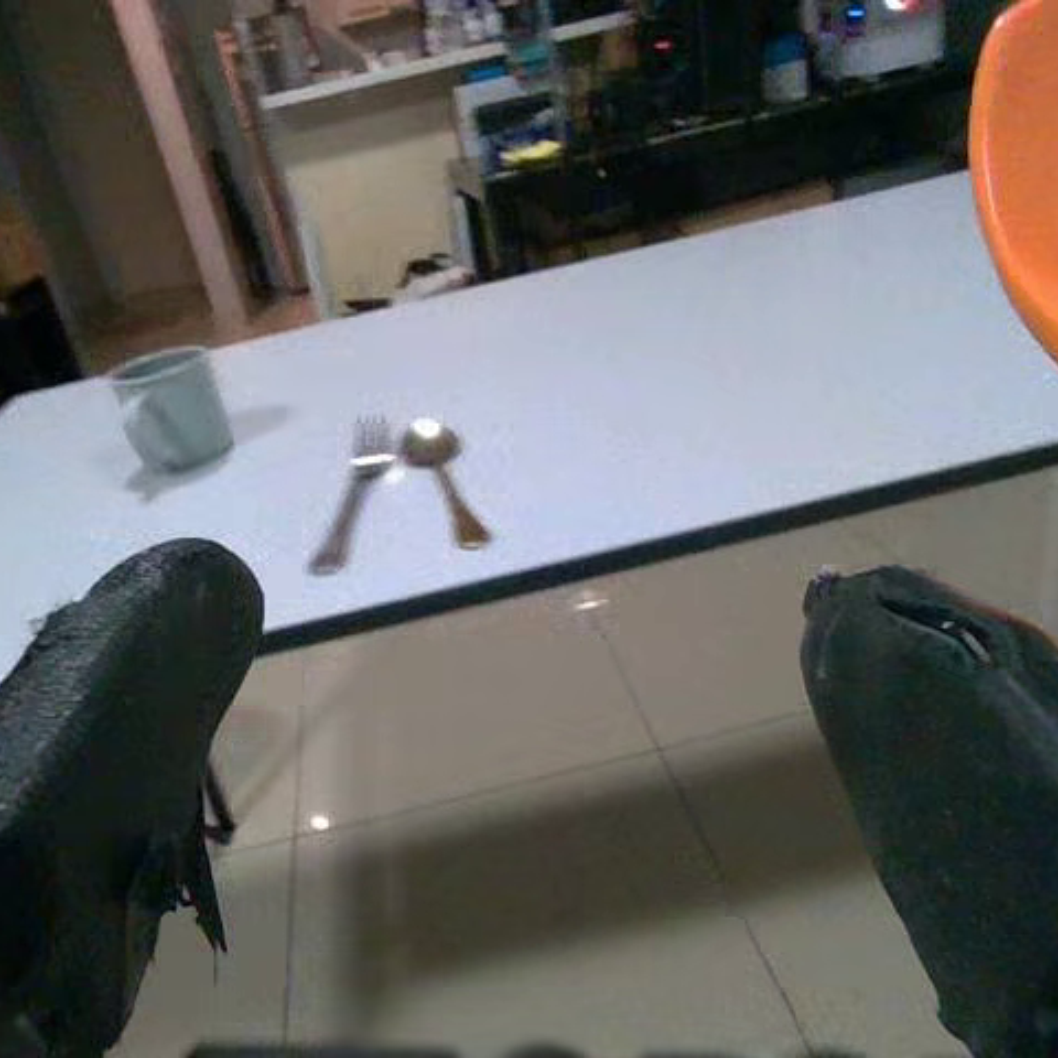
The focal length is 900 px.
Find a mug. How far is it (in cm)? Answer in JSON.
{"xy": [170, 406], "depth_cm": 62.3}
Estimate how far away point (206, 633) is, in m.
0.088
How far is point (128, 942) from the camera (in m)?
0.072
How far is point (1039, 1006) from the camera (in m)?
0.066
